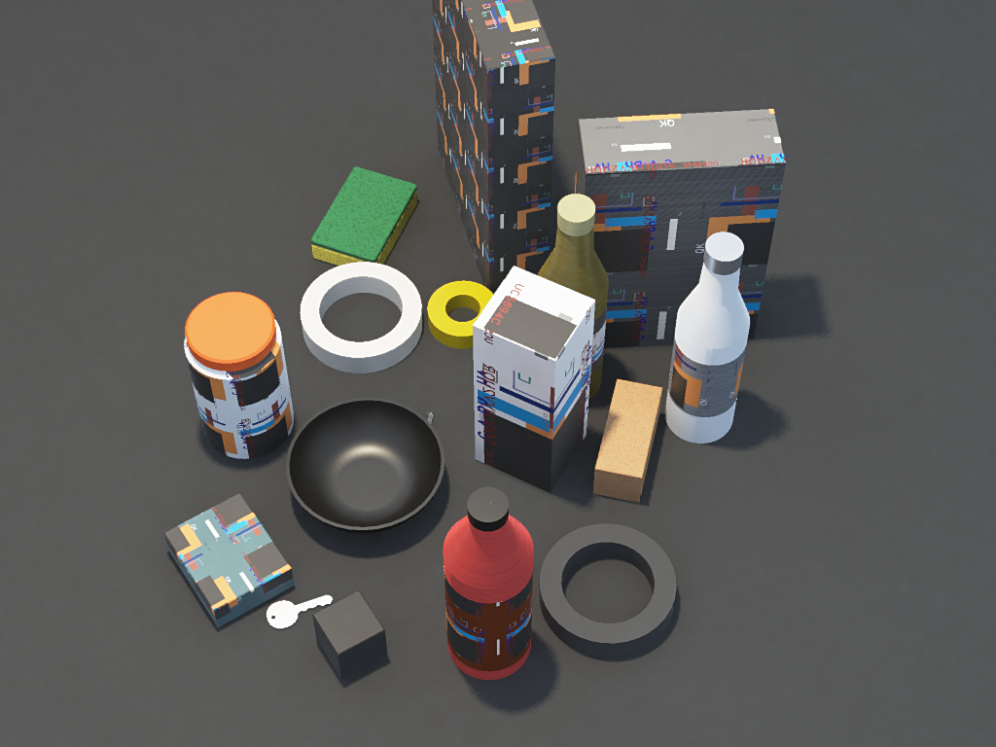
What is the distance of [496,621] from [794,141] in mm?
663

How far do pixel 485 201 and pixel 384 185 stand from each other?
0.179 metres

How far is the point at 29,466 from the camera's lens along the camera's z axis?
160.6 cm

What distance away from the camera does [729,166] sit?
1.494 meters

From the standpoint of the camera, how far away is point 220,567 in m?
1.513

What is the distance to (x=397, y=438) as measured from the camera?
5.275 feet

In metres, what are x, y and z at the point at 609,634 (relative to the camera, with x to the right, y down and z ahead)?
(0.089, 0.209, 1.482)

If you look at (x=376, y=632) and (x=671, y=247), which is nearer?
(x=376, y=632)

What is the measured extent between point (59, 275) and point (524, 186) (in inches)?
18.02

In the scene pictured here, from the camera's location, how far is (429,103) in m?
1.862

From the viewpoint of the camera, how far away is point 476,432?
157.4 centimetres

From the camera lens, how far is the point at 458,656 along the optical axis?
4.834ft

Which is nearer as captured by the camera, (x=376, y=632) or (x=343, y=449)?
(x=376, y=632)

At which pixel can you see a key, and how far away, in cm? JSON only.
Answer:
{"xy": [291, 611], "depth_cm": 151.9}

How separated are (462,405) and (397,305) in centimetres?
12.7

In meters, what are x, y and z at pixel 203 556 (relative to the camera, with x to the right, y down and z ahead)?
(-0.241, 0.150, 1.519)

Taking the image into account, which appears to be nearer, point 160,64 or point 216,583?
point 216,583

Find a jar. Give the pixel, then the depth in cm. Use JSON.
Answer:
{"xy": [239, 374], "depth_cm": 150.9}

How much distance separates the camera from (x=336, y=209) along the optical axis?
1.744m
